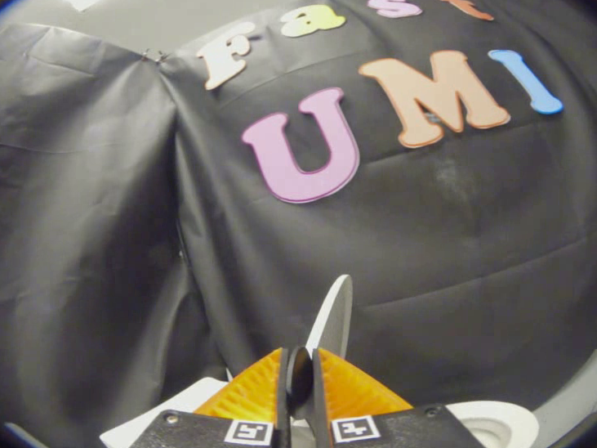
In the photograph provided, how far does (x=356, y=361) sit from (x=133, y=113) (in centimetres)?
110.5

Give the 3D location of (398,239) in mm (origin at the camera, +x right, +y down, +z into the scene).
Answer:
(200, 34, 504)

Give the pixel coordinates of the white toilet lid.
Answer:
(336, 314)

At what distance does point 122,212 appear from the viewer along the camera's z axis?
54.6cm

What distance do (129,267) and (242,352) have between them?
1.172ft

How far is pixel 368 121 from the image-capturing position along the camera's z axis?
1.816 ft

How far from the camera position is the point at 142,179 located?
0.630 metres

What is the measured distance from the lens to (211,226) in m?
0.659

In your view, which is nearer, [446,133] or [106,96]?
[446,133]

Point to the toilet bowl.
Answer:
(499, 427)

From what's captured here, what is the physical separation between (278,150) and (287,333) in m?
0.499

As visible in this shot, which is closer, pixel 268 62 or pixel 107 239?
pixel 107 239

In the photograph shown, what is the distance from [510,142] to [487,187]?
0.552 feet

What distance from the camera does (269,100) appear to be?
650 mm

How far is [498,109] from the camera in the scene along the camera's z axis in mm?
456

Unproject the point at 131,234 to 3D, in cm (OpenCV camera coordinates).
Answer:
(-40.8, 2.6, 54.7)

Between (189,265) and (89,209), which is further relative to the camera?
(189,265)

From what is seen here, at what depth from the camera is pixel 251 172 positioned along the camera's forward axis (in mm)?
656

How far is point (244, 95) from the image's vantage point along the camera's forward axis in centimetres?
68.5
